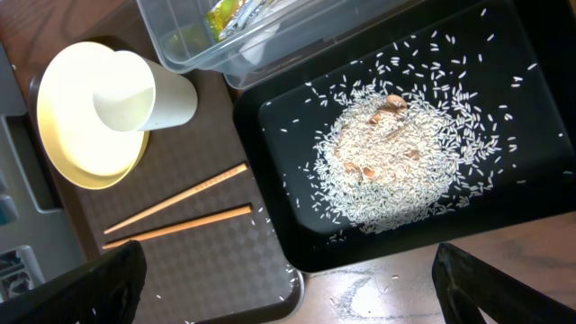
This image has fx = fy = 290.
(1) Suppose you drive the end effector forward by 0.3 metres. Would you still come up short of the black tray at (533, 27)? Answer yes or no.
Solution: No
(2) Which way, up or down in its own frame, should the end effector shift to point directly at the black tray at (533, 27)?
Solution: Up
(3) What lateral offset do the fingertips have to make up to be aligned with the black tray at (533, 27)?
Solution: Right: 19.8 centimetres
